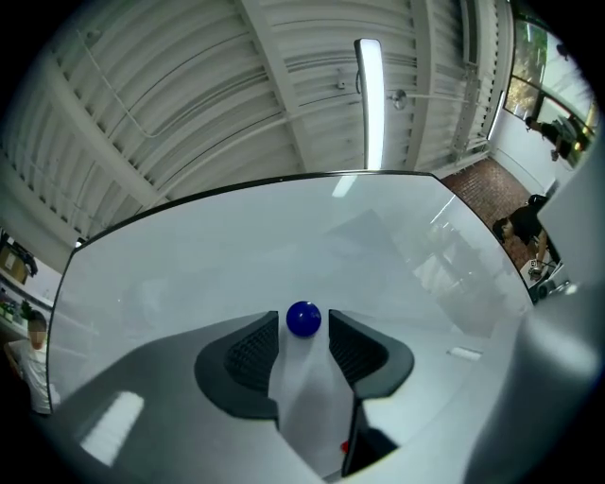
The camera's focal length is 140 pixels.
[request] The spot at pixel (x=193, y=175) is how far from the camera? In millimetres, please. No need to be exact. Digits only.
[reply] 1111
[request] I'm trying to figure out if the spot at pixel (x=396, y=271) or the spot at pixel (x=256, y=186) is closer to the camera. Which?
[reply] spot at pixel (x=396, y=271)
[request] Which one is more in the foreground, the spot at pixel (x=426, y=191) or the spot at pixel (x=430, y=181)?
[reply] spot at pixel (x=426, y=191)
[request] The spot at pixel (x=185, y=262) is how far from the camera? In millimetres, please. No need to be exact. Digits only.
[reply] 144
[request] The spot at pixel (x=430, y=181) to the spot at pixel (x=256, y=186), how far? In millimetres, please. No need to be exact. Digits only.
[reply] 505
[request] Can you tell how far the spot at pixel (x=299, y=304) is from the camera? In millimetres, please. No need to be exact. Digits only.
[reply] 118
